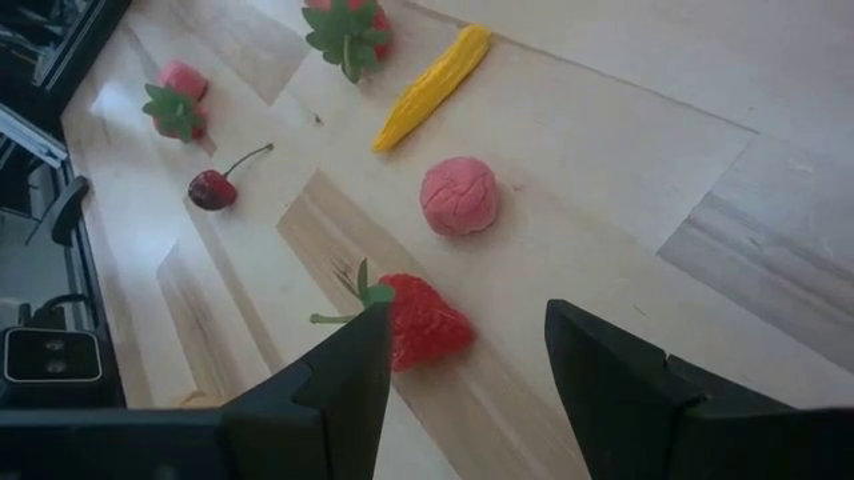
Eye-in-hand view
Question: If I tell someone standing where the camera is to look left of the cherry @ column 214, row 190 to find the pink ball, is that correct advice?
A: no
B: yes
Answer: A

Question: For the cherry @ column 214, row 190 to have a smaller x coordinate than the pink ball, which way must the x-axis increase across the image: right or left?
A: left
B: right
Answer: B

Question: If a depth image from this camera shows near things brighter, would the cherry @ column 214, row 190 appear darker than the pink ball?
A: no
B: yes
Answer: B

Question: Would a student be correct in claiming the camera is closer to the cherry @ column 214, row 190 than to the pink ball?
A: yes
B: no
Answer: B

